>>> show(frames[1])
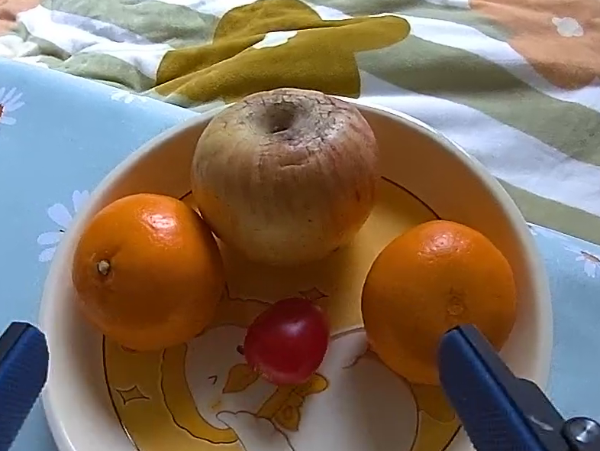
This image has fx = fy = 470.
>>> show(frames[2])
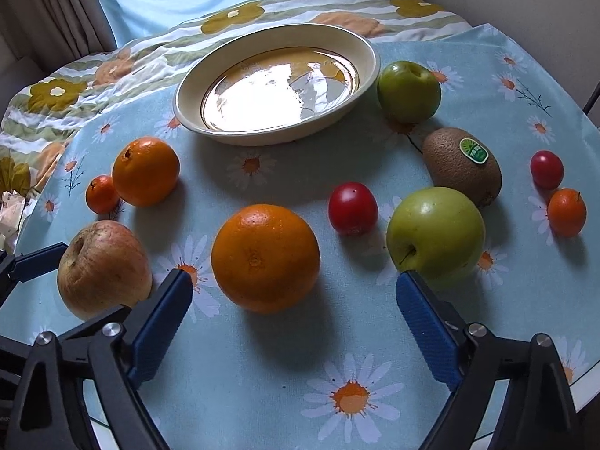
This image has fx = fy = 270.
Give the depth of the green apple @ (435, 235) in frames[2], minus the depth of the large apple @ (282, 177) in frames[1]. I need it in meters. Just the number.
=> -0.044
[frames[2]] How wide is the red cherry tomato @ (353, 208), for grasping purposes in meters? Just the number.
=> 0.029
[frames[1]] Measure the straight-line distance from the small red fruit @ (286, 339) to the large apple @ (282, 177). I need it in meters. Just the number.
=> 0.058
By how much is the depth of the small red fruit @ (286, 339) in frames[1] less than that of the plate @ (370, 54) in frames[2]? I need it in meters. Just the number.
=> 0.057
